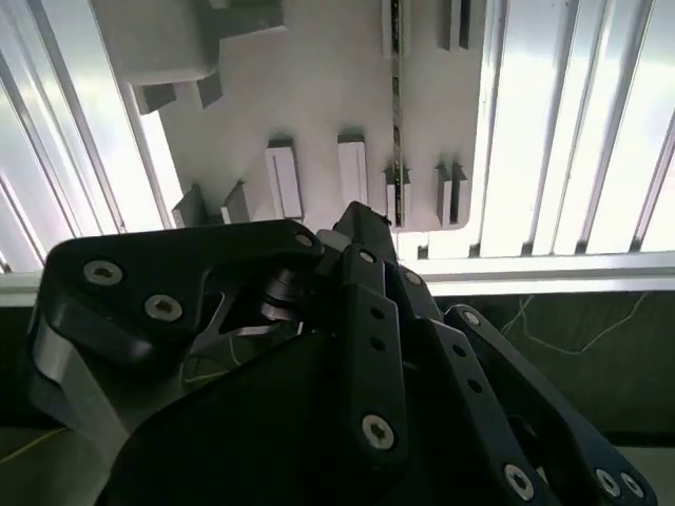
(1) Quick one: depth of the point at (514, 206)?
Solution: ~30.6 centimeters
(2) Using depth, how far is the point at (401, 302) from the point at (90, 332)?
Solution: ~7.7 centimeters
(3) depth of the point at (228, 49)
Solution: ~25.2 centimeters
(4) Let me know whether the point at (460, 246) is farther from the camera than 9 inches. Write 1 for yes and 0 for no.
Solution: 1
